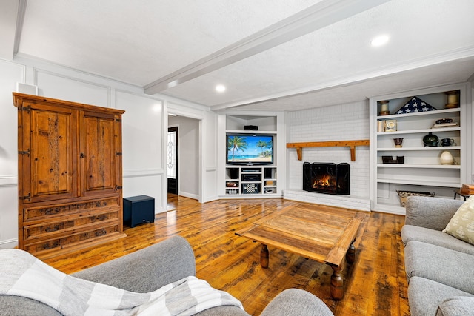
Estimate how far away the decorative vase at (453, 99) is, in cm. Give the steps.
Edge pixels: (452, 90), (452, 108)
Actual size ~ 29.8 cm
Size in the image = 108 - 90 = 18 px
Focal length ~ 210 px
Distance from the camera = focal length * actual size / size in the image = 210 * 29.8 / 18 = 347.7 cm
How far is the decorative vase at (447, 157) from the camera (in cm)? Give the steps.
Edge pixels: (439, 158), (453, 158)
Actual size ~ 24.5 cm
Size in the image = 453 - 439 = 14 px
Distance from the camera = focal length * actual size / size in the image = 210 * 24.5 / 14 = 367.5 cm
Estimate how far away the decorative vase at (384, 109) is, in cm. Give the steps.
Edge pixels: (384, 100), (384, 115)
Actual size ~ 30.7 cm
Size in the image = 115 - 100 = 15 px
Distance from the camera = focal length * actual size / size in the image = 210 * 30.7 / 15 = 429.8 cm
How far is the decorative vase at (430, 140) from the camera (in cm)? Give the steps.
Edge pixels: (422, 139), (439, 139)
Actual size ~ 29.6 cm
Size in the image = 439 - 422 = 17 px
Distance from the camera = focal length * actual size / size in the image = 210 * 29.6 / 17 = 365.6 cm
